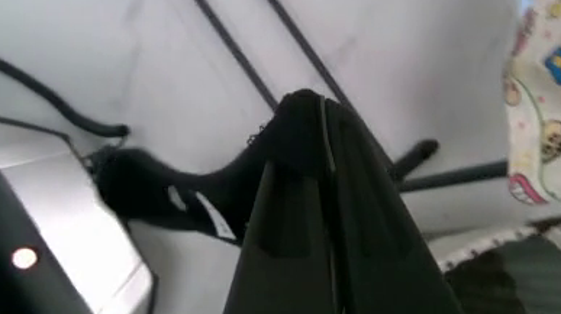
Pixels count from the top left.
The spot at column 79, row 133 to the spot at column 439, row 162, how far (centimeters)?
Around 77.9 cm, point to point.
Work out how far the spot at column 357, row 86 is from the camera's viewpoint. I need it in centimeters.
106.0 cm, roughly.
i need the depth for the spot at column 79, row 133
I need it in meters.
It's 0.868 m away.
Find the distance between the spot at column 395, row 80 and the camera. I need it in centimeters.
109.2 cm.
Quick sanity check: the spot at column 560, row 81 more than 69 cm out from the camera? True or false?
false
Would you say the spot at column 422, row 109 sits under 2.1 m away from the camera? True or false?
true
